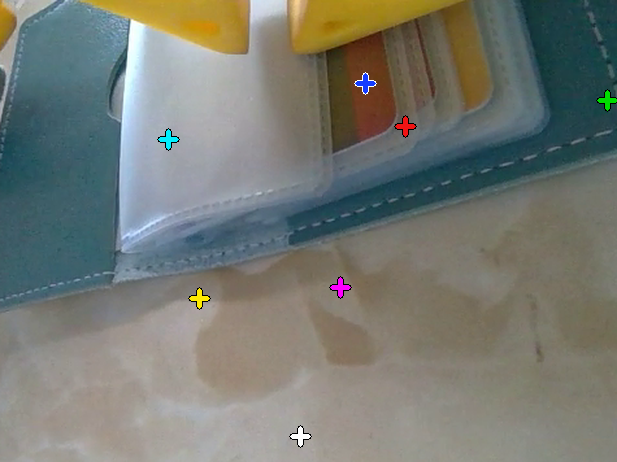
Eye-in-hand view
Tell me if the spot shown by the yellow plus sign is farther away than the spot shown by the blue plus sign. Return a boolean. true
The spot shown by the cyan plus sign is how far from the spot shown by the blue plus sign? about 43 mm
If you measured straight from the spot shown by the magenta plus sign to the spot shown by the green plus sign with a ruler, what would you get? about 48 mm
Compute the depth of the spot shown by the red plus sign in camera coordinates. about 78 mm
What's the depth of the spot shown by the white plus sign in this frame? about 86 mm
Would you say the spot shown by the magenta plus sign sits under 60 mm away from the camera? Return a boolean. false
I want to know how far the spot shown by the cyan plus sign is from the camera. about 103 mm
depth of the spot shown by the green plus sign about 71 mm
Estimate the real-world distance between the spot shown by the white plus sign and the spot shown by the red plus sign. about 53 mm
